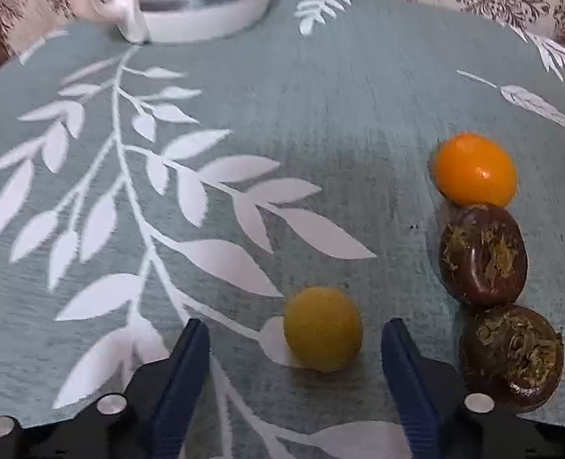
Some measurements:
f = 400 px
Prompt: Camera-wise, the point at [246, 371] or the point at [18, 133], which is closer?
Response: point at [246, 371]

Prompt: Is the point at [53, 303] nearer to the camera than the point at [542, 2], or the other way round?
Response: point at [53, 303]

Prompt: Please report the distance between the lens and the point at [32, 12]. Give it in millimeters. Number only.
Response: 421

